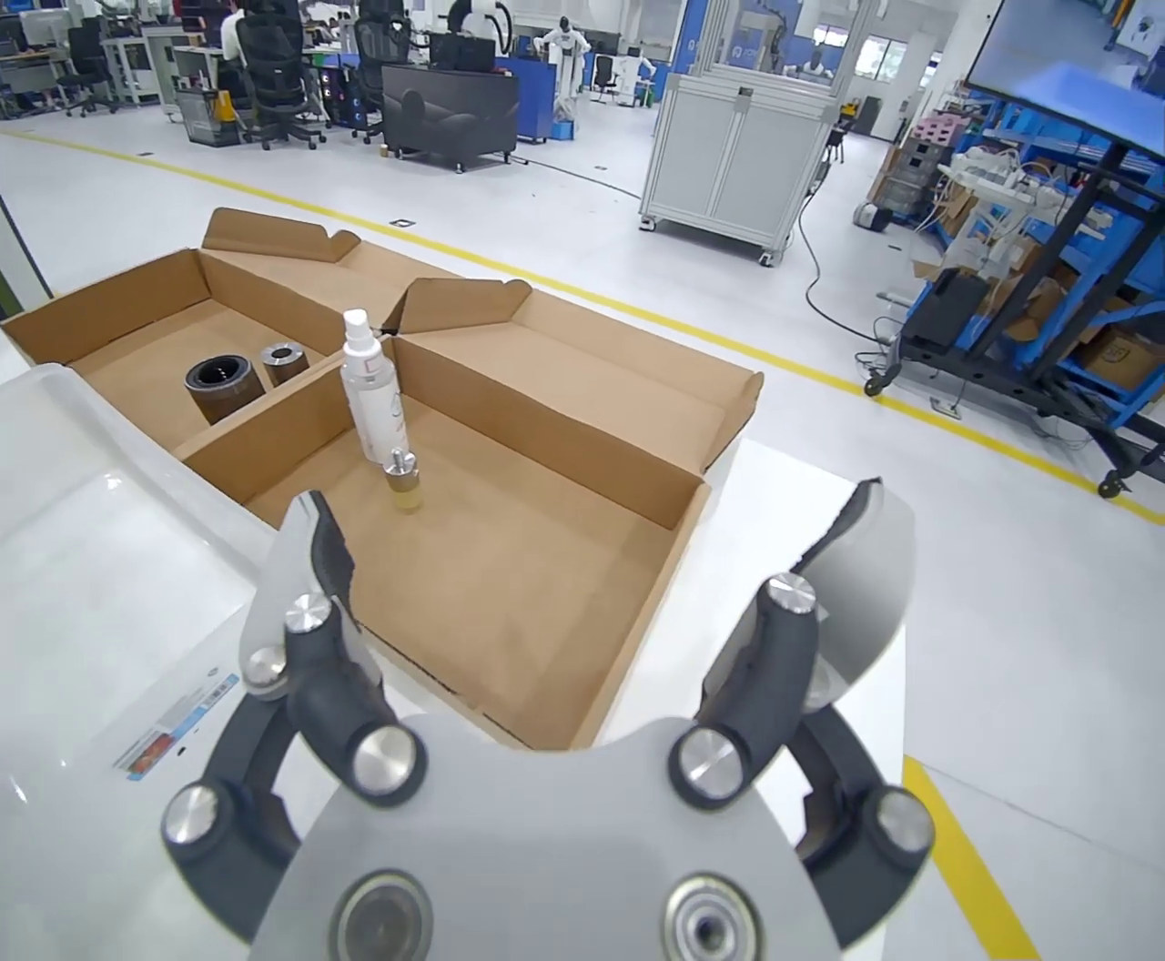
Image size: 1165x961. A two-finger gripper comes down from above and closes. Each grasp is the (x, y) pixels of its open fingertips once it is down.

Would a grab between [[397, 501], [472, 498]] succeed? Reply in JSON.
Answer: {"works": false, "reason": "misses"}

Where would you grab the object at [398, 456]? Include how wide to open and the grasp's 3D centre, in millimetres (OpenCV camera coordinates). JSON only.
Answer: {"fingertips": [[365, 482], [440, 477]], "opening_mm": 58, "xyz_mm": [-132, 12, 354]}

